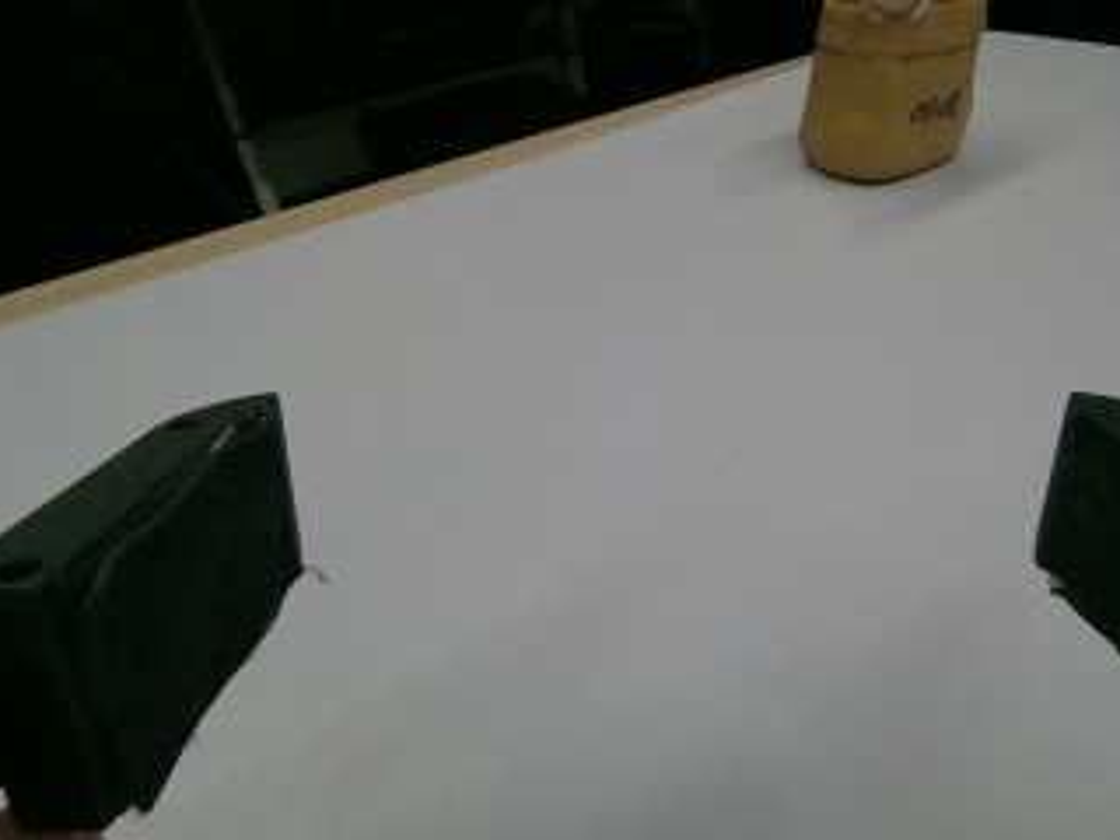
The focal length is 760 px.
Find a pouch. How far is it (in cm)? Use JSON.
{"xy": [894, 85], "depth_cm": 35.1}
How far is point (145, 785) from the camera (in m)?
0.066
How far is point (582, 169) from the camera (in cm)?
43.9
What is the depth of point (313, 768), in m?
0.165
